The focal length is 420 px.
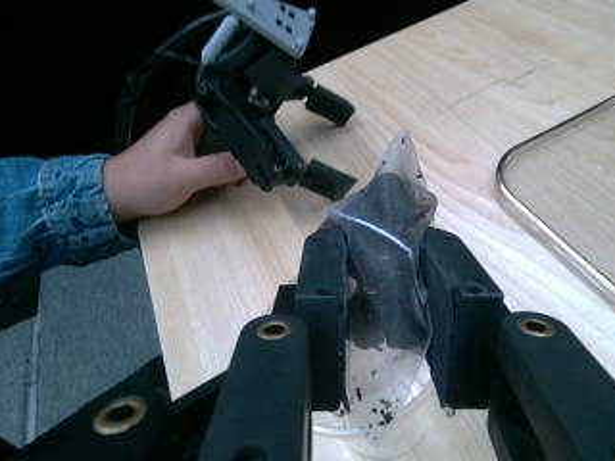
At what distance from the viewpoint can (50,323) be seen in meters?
1.333

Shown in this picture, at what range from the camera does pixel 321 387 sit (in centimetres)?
7.7

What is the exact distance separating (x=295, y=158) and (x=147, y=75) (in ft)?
0.432

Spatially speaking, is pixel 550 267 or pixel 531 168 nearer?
pixel 550 267

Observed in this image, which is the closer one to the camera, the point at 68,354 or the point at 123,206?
the point at 123,206

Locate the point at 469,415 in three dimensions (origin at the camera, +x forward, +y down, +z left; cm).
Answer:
(20.3, 9.3, -8.2)

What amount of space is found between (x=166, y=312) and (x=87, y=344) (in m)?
1.126

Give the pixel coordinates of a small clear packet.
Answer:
(394,204)

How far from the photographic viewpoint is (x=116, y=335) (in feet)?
4.065

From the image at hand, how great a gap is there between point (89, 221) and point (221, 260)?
0.370ft

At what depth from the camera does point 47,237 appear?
0.337 m

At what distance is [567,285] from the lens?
23.1cm

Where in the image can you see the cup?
[396,438]

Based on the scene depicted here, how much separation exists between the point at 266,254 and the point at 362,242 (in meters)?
0.218

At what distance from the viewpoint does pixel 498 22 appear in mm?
427

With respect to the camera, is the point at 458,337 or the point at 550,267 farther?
the point at 550,267

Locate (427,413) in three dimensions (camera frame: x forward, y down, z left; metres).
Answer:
(0.208, 0.094, -0.062)

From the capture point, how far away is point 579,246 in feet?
0.797

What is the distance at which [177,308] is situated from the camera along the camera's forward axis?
29.3cm
